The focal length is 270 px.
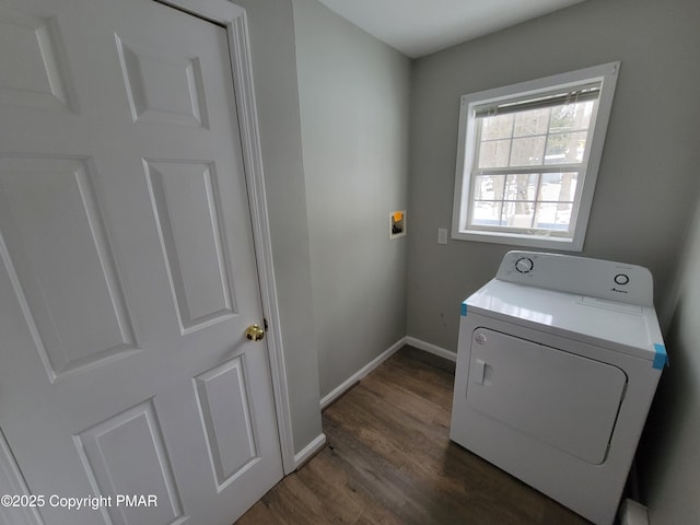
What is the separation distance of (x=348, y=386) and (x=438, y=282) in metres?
1.13

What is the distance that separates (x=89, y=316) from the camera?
780mm

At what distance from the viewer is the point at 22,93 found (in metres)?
0.63

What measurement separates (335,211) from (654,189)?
1.73m

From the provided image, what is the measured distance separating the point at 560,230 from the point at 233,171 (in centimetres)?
199

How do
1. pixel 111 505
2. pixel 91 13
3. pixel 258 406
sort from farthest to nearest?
pixel 258 406
pixel 111 505
pixel 91 13

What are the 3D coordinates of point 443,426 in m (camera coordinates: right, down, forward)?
(0.60, 1.05, 1.76)

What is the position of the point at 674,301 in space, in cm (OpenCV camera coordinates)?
(159, 19, 134)

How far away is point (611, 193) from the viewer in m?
1.56

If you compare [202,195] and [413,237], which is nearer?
[202,195]

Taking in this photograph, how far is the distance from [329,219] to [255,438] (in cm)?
123

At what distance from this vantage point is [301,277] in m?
1.34

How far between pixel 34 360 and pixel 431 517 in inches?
64.0

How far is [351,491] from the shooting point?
1394mm

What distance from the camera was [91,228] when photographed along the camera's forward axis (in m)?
0.76

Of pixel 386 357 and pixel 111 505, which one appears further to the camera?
pixel 386 357

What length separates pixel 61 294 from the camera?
73cm

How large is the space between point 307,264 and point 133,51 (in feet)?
3.05

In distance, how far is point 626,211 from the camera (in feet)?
5.02

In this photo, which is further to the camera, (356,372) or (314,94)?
(356,372)

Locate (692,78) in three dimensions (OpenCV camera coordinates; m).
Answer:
(1.61, -0.87, 1.29)

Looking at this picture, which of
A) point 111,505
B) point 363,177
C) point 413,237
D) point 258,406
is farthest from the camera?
point 413,237

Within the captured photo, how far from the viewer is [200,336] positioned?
1021mm
